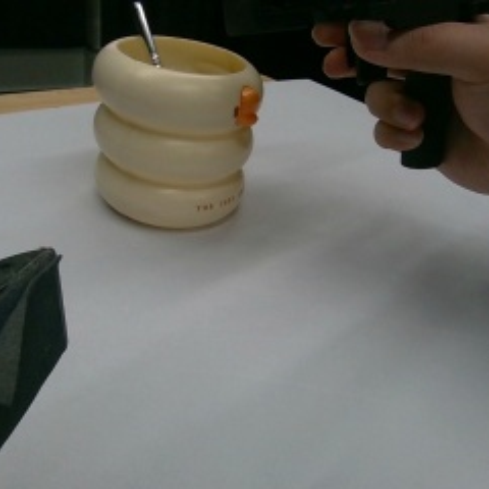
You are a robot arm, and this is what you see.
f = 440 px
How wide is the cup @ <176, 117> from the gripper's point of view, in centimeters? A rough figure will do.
~10 centimeters
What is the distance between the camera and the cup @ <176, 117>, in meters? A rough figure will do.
~0.24 meters
